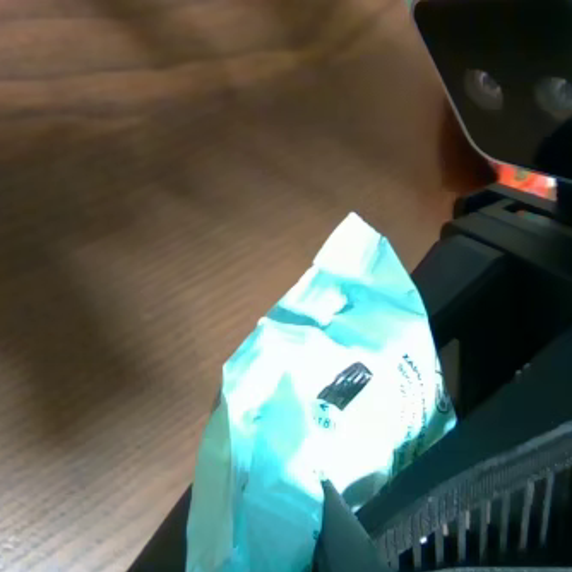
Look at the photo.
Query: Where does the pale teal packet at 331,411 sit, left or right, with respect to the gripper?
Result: right
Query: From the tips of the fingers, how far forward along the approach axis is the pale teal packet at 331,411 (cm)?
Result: roughly 0.6 cm
